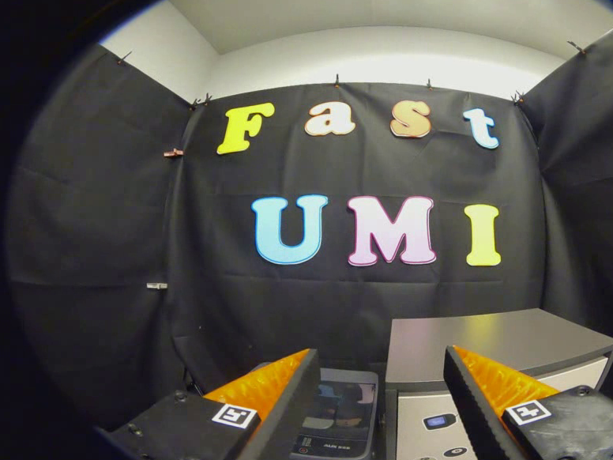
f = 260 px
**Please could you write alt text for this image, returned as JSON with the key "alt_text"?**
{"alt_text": "Wide-angle view past two gripper fingers towards a black fabric backdrop with colourful letters reading Fast UMI, with a grey-topped cabinet at the lower right."}

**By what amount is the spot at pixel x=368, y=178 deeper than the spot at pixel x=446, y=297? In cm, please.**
16.5

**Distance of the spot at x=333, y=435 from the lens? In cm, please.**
36.5

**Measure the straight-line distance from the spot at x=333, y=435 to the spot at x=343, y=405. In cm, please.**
11.4

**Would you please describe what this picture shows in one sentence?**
A gripper with two black and orange fingers faces a grey-topped cabinet and a dark appliance-like object, in front of black curtains decorated with colourful letters spelling "Fast UMI".

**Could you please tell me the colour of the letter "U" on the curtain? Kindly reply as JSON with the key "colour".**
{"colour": "light blue"}

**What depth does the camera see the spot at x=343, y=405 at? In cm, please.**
47.1

